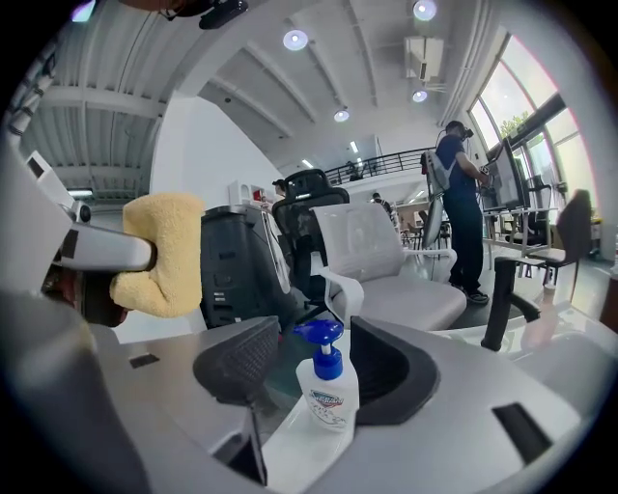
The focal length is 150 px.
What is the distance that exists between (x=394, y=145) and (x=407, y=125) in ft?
3.325

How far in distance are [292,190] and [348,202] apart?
13.84 inches

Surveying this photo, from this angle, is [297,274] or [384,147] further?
[384,147]

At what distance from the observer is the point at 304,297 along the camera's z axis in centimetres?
149.7

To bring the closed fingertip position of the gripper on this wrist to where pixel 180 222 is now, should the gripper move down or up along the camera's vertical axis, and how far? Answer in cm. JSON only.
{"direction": "up", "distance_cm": 7.2}

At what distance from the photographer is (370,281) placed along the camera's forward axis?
738 millimetres

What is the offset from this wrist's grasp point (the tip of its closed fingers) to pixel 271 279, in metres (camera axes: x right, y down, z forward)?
(-0.285, 0.194, 0.970)

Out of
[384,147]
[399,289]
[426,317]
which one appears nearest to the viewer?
[426,317]

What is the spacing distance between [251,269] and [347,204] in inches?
28.56

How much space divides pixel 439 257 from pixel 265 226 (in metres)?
3.041

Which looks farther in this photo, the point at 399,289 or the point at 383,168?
the point at 383,168

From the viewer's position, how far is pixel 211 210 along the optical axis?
0.817m

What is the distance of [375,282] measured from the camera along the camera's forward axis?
0.715m

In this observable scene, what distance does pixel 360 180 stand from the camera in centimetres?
490.6

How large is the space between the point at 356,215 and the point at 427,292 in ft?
1.682

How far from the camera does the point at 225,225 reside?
87.6 cm

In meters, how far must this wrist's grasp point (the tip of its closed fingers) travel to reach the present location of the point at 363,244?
0.691

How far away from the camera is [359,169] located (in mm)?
5128

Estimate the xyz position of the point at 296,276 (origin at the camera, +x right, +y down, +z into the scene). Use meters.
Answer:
(-0.093, 0.207, 1.008)

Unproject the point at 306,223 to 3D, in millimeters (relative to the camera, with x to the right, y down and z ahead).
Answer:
(-23, -147, 903)

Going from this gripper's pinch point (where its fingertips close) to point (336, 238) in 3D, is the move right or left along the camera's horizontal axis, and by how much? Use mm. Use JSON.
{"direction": "right", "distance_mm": 134}

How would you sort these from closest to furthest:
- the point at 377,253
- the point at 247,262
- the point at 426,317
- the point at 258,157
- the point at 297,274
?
the point at 426,317
the point at 377,253
the point at 247,262
the point at 297,274
the point at 258,157

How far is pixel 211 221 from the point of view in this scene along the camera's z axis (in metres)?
0.874

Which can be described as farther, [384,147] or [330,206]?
[384,147]

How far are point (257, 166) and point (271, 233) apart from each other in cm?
240.1

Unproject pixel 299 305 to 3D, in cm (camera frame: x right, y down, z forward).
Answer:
(-10.9, 61.2, 146.3)

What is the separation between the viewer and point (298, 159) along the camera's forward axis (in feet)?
19.422
